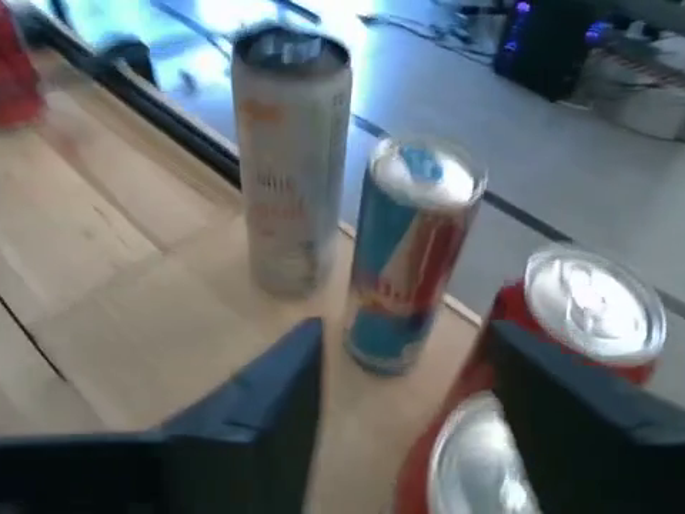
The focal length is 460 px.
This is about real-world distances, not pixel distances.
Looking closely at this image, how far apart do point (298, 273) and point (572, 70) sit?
2.73 metres

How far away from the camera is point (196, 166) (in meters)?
0.48

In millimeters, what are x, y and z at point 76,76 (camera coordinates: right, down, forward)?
(-319, -218, 578)

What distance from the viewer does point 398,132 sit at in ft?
7.11

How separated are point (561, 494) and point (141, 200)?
43.4 cm

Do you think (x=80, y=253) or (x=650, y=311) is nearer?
(x=650, y=311)

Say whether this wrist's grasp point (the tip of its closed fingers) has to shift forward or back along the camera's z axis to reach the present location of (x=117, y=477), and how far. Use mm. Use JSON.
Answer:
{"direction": "back", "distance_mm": 72}

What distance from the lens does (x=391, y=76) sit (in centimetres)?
256.5

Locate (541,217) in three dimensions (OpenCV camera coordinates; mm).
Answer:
(801, -158, 1805)

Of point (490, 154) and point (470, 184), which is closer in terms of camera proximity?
point (470, 184)

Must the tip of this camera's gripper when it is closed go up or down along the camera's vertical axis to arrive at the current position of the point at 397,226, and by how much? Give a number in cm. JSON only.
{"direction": "up", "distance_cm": 3.2}

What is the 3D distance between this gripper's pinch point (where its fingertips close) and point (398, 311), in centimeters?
11.9

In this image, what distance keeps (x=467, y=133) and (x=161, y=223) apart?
6.647ft

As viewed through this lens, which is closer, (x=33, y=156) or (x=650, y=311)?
(x=650, y=311)

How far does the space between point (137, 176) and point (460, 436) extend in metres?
0.43

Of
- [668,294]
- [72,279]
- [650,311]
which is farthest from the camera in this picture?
[668,294]

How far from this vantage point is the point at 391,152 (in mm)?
203

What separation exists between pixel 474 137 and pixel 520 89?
670 millimetres

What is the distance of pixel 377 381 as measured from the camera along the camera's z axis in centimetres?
27.8

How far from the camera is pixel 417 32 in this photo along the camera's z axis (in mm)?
3032

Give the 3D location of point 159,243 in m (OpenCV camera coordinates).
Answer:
(-0.154, -0.011, 0.402)

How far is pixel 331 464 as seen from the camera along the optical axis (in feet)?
0.80

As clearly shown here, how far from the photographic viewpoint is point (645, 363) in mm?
153

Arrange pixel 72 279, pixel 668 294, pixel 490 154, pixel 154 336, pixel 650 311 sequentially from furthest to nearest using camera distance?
pixel 490 154, pixel 668 294, pixel 72 279, pixel 154 336, pixel 650 311

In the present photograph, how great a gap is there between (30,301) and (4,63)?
0.811ft

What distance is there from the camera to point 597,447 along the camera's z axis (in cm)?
6.2

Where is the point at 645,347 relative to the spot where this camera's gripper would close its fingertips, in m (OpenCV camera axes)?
(0.088, 0.013, 0.047)
